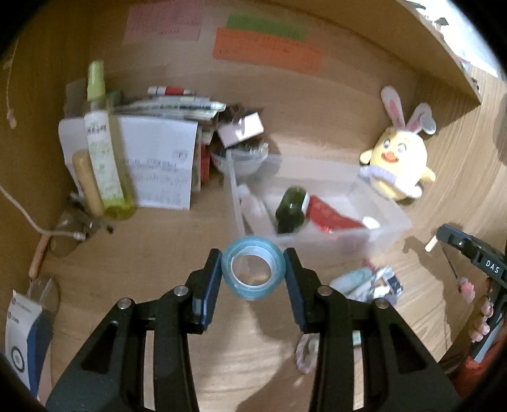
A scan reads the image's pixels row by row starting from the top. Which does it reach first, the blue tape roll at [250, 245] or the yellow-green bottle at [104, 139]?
the yellow-green bottle

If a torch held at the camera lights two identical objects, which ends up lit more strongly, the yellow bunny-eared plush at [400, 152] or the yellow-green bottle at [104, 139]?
the yellow-green bottle

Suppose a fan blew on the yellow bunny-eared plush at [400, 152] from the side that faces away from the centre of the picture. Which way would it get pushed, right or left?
left

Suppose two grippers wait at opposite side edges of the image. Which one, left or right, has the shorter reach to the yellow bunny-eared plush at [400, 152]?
right

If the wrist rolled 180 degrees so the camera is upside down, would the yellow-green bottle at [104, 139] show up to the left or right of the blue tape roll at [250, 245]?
right

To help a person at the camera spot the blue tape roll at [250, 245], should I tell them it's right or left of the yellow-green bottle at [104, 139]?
right

